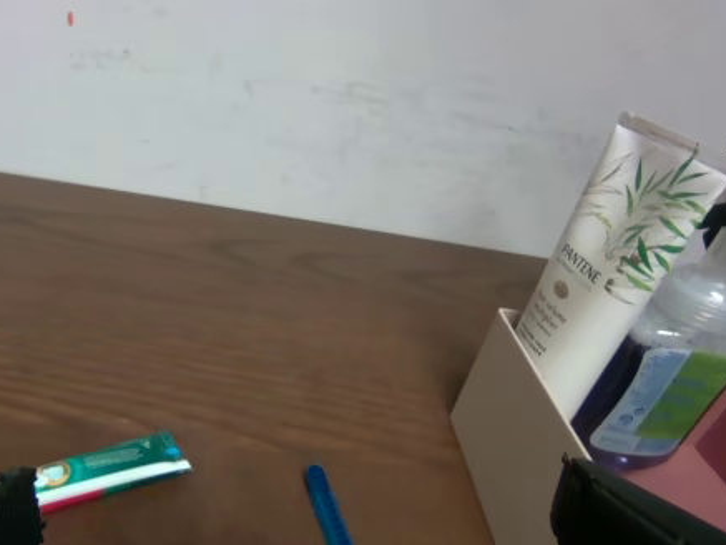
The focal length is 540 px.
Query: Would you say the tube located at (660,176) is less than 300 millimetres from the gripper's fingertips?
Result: Yes.
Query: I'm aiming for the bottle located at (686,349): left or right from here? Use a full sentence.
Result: The bottle located at (686,349) lies to the gripper's right.
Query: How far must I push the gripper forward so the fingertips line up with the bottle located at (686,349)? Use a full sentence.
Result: In the gripper's forward direction, the gap from the tips to the bottle located at (686,349) measures 164 millimetres.
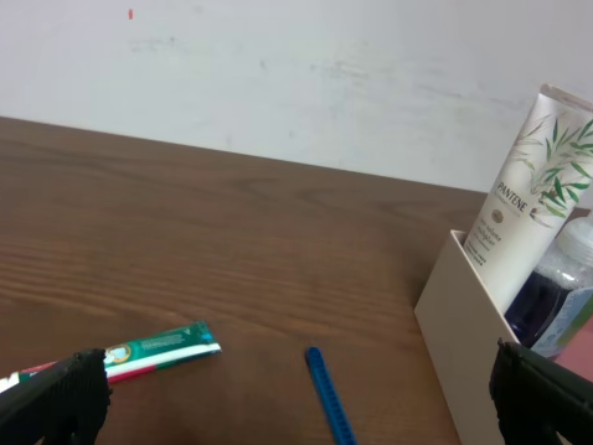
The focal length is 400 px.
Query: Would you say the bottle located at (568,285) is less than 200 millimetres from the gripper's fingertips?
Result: No.
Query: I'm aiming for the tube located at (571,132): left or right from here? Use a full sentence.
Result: The tube located at (571,132) lies to the gripper's right.
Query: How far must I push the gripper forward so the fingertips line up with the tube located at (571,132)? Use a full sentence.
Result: In the gripper's forward direction, the gap from the tips to the tube located at (571,132) measures 165 millimetres.
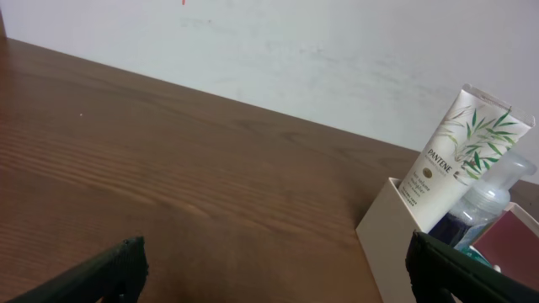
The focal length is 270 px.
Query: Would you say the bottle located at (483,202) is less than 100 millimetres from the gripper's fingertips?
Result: No.
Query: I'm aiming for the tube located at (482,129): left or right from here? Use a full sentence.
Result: The tube lies to the gripper's right.
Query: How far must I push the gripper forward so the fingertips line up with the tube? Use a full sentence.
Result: In the gripper's forward direction, the gap from the tips to the tube measures 147 millimetres.
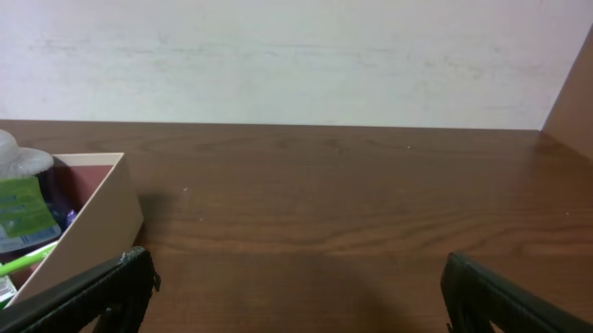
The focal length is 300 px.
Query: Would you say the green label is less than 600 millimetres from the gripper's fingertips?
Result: Yes.
